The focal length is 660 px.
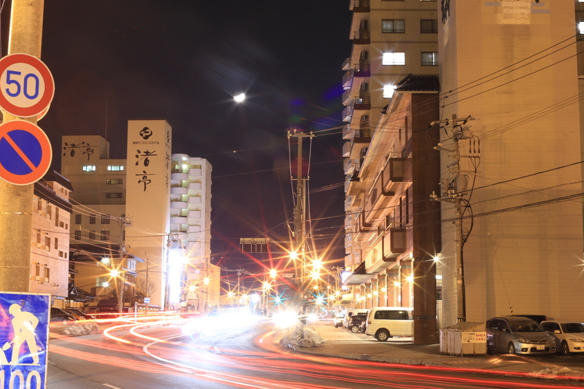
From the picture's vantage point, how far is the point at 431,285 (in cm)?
3742

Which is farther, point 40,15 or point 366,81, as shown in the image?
point 366,81

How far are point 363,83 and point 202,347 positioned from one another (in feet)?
145

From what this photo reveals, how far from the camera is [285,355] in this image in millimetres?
29047

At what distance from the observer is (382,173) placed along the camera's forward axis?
156ft

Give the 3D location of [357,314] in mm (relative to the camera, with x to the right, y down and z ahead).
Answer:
(5352, 9766, 54148)

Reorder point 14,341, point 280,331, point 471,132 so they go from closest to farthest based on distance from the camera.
1. point 14,341
2. point 471,132
3. point 280,331

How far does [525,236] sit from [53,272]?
5301 centimetres

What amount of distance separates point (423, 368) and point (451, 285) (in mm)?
13062

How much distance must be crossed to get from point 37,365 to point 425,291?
32803mm

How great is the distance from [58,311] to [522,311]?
37.2 meters

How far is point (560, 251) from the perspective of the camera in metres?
35.3

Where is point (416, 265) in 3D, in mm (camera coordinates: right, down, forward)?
(7008, 3988, 37426)

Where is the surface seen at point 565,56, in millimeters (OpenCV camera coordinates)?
(14873, -7492, 36101)

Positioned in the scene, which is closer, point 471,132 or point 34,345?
point 34,345

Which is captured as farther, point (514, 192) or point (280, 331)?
point (280, 331)

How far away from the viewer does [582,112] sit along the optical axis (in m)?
37.4

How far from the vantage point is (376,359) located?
88.8ft

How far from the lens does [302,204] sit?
35905mm

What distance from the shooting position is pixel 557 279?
115ft

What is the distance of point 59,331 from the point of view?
40492 millimetres

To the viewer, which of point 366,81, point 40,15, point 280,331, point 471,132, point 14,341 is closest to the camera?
point 14,341

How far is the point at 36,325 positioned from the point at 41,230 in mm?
65663
